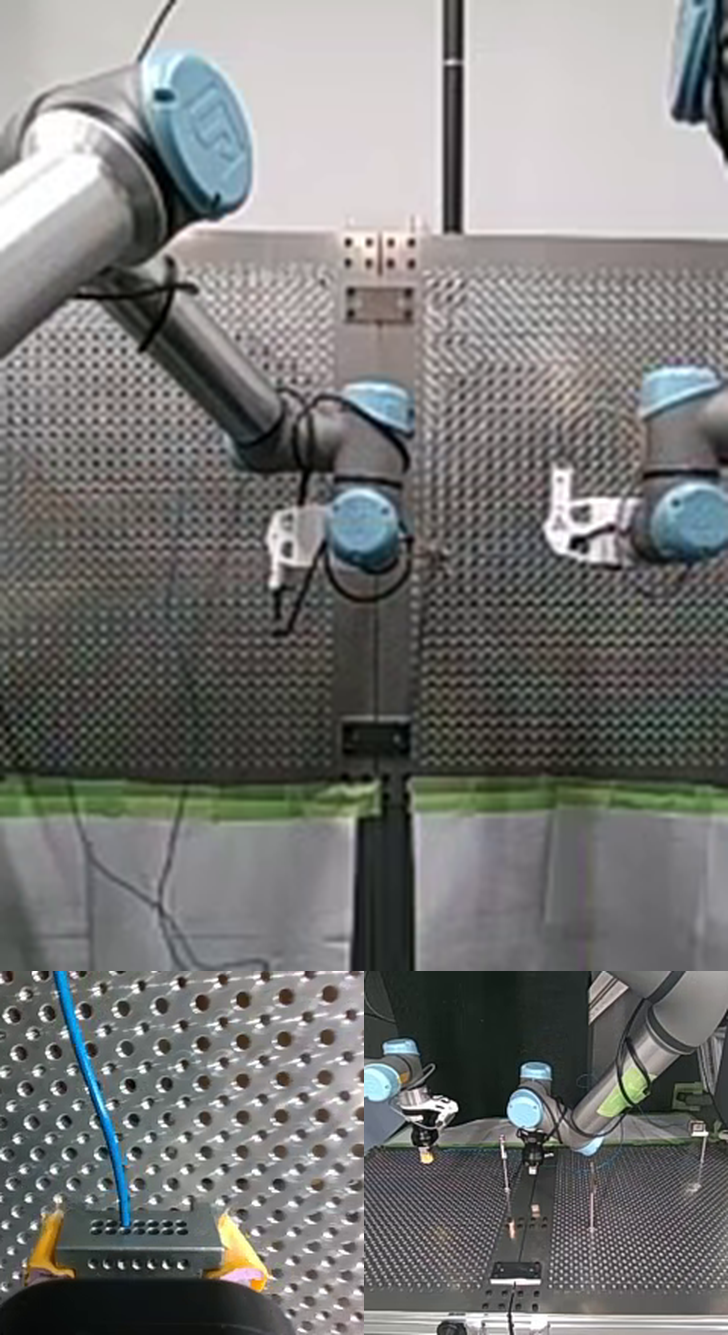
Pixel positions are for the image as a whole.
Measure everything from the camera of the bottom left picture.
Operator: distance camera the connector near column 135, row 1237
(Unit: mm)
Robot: 109
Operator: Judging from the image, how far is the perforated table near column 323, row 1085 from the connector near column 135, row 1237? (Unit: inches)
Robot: 6.7
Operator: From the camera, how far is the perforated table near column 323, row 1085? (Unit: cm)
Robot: 24.6
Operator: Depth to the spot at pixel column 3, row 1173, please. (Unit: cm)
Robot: 27.5
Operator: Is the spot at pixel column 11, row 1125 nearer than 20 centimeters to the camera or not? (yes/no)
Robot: No.
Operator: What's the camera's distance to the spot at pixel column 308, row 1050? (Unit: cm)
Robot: 23.9
